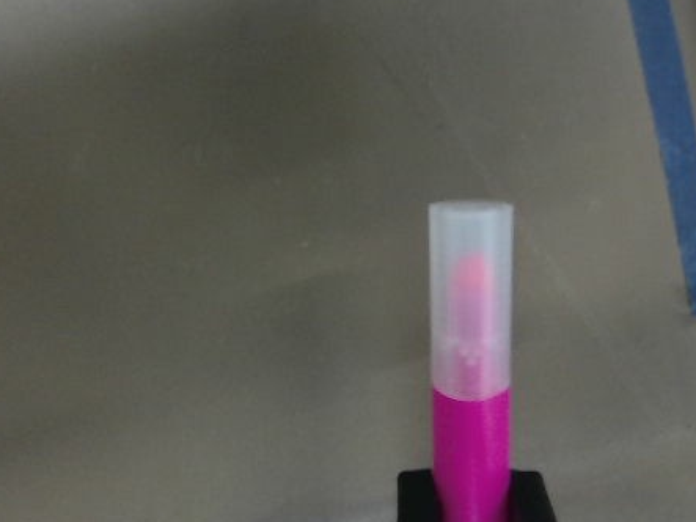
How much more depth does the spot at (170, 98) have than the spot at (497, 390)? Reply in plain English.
About 1.0 inches further away.
